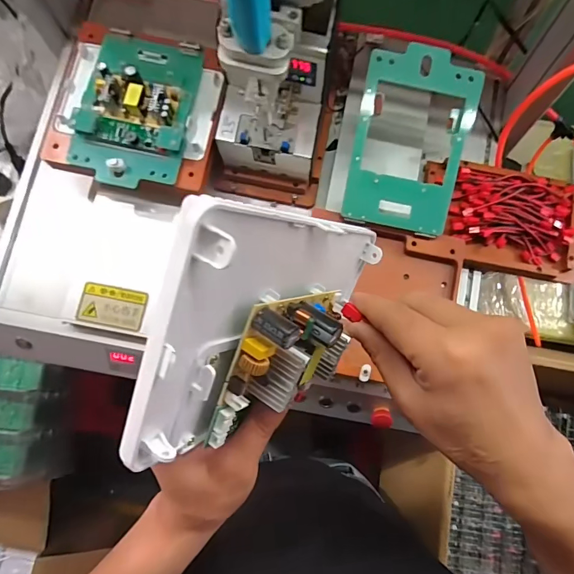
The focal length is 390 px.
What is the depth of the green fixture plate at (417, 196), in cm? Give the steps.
Edges: (432, 46), (393, 229)
Actual size: about 22.5 cm
Size in pixels = sqrt((432 - 393)^2 + (229 - 46)^2) = 187 px
Distance from the camera = focal length * actual size / size in pixels = 390 * 22.5 / 187 = 46.9 cm
